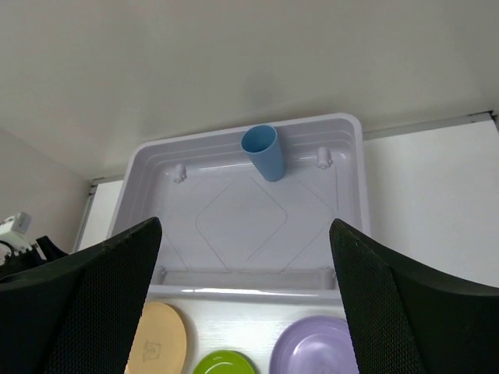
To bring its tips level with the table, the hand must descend 20.7 inches.
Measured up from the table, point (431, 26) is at 10.1 inches.
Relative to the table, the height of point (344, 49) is 9.9 inches.
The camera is 25.8 inches above the table.
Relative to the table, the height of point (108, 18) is 17.2 inches.
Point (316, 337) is 0.0 inches above the table.
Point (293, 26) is 12.8 inches above the table.
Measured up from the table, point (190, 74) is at 11.1 inches.
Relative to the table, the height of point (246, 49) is 12.0 inches.
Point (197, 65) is 11.8 inches above the table.
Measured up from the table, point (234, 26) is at 14.0 inches.
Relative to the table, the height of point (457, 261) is 0.0 inches.
